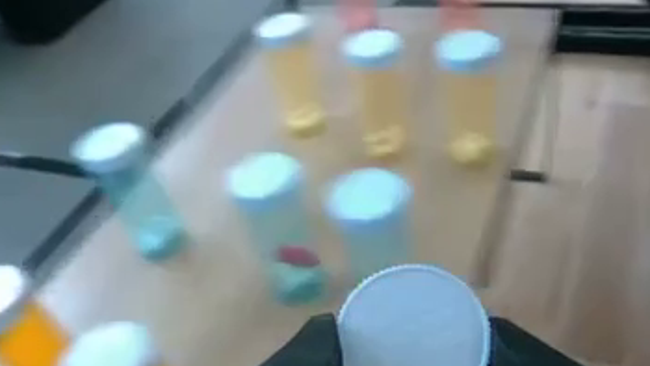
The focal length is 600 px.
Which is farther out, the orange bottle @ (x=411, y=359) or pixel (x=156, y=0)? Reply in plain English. Of the orange bottle @ (x=411, y=359) and pixel (x=156, y=0), the one sitting further away is pixel (x=156, y=0).
